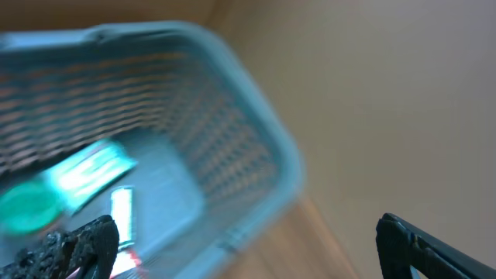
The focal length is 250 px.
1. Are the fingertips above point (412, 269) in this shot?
Yes.
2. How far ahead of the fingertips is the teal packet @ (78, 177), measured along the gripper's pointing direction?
0.265 meters.
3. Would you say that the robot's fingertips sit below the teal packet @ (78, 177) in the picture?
Yes.
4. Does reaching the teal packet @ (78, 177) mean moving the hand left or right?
Left.
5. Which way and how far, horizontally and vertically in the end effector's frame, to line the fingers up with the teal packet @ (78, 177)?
Left by 0.276 meters; down by 0.161 meters.
